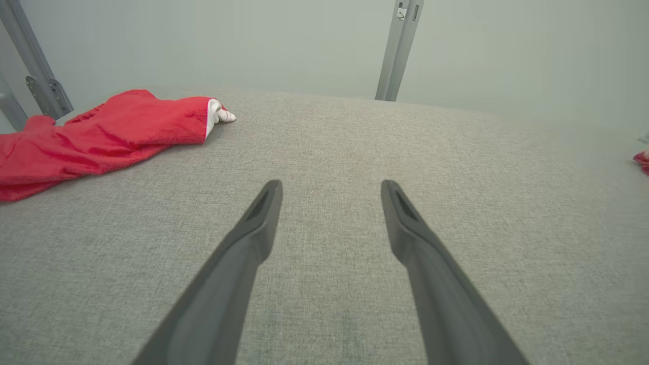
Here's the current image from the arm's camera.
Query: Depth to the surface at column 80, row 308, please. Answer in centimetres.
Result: 14.2
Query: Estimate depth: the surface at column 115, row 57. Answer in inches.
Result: 24.1
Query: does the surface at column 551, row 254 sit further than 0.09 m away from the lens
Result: yes
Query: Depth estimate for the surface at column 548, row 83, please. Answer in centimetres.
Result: 60.8
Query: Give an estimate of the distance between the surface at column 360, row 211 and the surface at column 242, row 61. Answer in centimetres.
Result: 57.4
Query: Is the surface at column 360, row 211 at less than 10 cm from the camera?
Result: no
